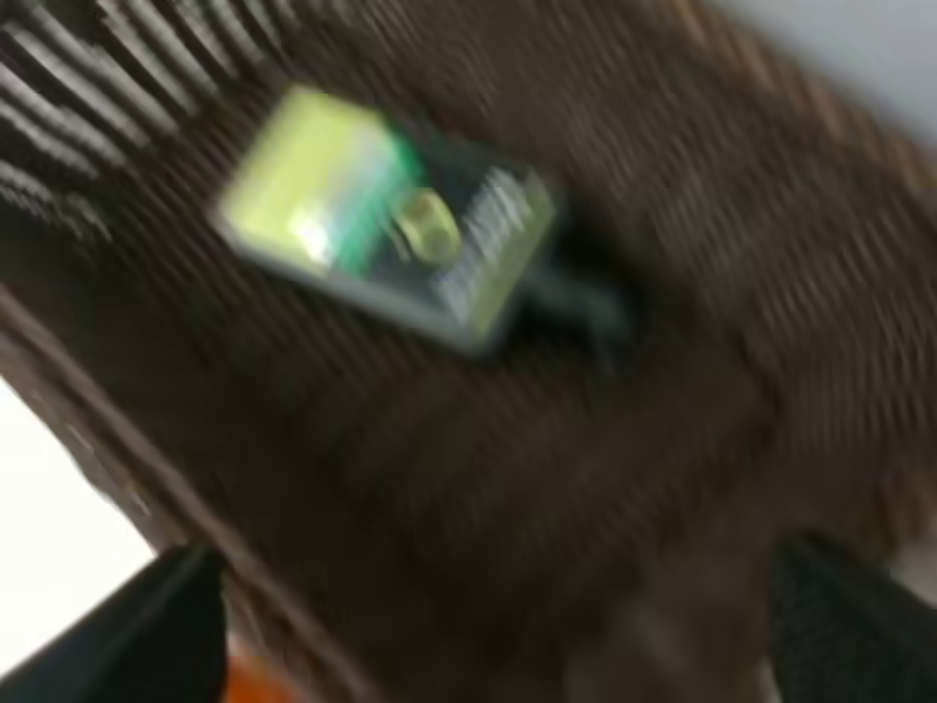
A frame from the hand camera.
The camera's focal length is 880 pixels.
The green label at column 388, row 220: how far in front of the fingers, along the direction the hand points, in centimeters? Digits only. 19.6
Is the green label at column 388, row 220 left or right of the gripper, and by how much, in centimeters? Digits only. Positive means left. +3.0
